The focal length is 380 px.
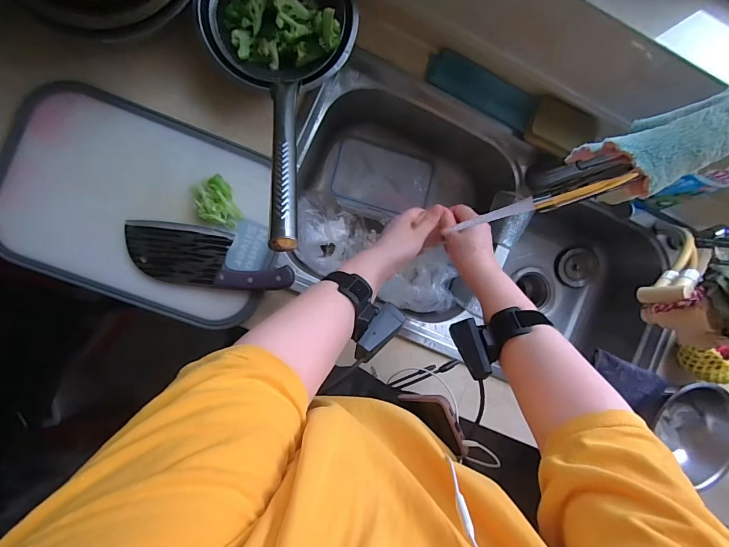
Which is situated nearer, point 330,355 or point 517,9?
point 330,355

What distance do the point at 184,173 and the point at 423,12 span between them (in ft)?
1.418

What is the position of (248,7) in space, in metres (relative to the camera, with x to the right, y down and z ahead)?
(-0.155, -0.356, 0.504)

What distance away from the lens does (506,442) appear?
0.602 m

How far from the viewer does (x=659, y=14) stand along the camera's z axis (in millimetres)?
488

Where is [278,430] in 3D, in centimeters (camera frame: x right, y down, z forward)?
(-6.3, 11.5, 27.7)

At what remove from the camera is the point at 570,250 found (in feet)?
2.687

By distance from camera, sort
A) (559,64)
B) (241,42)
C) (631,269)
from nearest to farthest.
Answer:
(241,42)
(559,64)
(631,269)

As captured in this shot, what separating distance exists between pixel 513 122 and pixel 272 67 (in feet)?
1.284

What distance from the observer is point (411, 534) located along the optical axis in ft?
0.830

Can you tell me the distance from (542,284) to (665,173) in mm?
625

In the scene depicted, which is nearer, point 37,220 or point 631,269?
point 37,220

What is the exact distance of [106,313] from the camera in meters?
1.158

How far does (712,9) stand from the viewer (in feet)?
1.551

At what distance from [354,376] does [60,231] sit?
1.530 feet

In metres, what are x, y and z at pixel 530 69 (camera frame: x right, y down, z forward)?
(0.255, -0.314, 0.578)

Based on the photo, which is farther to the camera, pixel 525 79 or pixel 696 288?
pixel 525 79

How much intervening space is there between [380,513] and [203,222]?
448mm

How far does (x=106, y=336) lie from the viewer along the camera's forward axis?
1.202 m

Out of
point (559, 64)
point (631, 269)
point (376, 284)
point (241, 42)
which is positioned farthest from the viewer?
point (631, 269)

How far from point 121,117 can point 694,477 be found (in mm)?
1084

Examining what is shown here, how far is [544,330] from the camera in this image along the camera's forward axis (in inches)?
16.31

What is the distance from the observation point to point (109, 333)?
1.214 m
